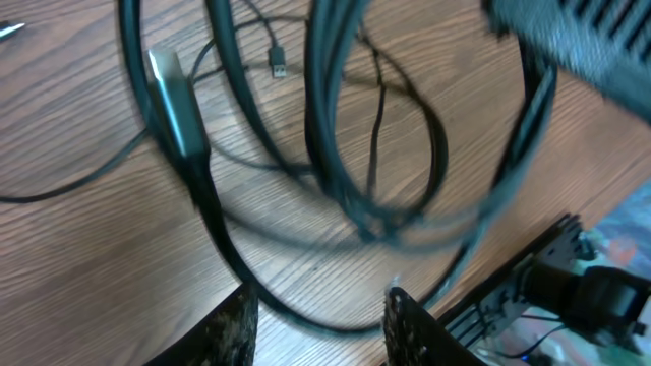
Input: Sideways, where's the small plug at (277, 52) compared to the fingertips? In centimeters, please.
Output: 5.2 cm to the left
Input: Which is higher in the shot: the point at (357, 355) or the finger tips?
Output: the finger tips
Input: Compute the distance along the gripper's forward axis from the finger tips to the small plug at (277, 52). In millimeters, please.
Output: ~300 mm
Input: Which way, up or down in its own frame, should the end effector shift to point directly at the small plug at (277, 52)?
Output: up
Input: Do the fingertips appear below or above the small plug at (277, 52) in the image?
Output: below
